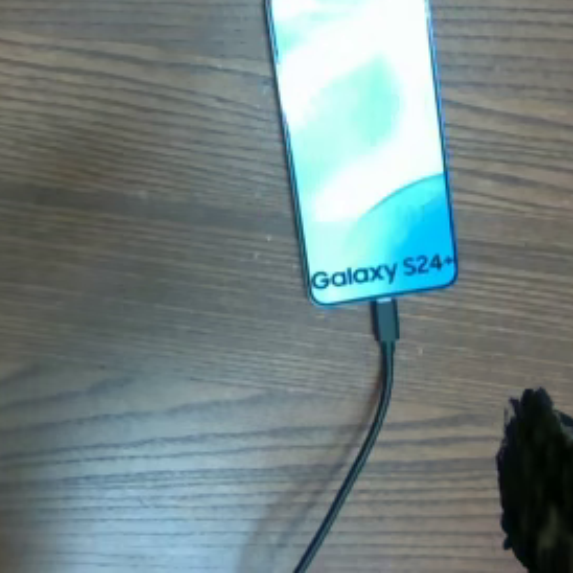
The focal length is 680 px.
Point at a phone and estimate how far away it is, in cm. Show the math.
Location: (350, 19)
Opposite edges: (284, 145), (442, 123)
Apparent span = √((442 − 284)² + (145 − 123)²) = 160 px
Real span ≈ 7.6 cm
Distance from the camera = focal length × real span ÷ apparent span = 680 × 7.6 ÷ 160 = 32.3 cm
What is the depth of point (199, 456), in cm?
35.4
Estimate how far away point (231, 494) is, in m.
0.356
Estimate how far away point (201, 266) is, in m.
0.341
